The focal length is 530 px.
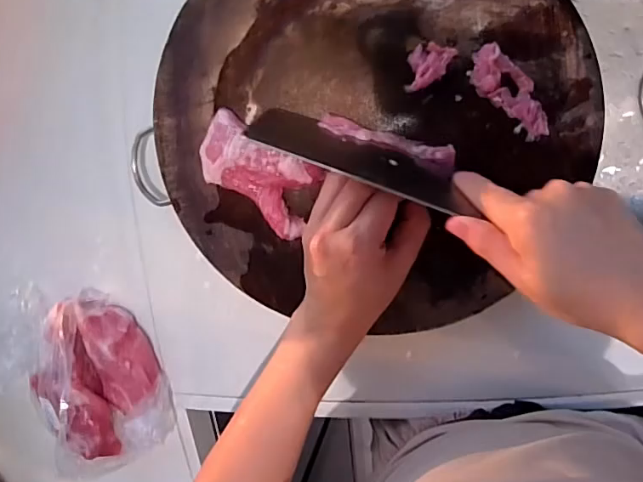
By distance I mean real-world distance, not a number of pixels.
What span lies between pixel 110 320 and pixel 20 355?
5.85 inches

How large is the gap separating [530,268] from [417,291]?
0.145 metres

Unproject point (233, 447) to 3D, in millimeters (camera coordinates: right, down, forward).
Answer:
(-67, 151, 362)

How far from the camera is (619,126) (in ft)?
1.828

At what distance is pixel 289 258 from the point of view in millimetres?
406

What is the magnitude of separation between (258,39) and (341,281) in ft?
0.624

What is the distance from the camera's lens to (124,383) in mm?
484

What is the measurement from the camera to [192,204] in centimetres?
41.4

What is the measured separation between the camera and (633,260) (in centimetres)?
23.0

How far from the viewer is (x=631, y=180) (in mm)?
563

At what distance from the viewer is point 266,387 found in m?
0.374

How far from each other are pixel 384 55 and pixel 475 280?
18.0cm

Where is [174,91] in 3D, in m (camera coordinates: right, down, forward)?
(-0.119, -0.119, 0.395)

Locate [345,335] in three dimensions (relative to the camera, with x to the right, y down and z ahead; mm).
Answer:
(17, 66, 360)

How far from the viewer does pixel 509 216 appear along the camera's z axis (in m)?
0.264

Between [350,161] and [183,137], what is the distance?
0.530ft

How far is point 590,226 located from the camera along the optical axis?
0.240 meters

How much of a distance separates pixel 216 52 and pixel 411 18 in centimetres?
14.9
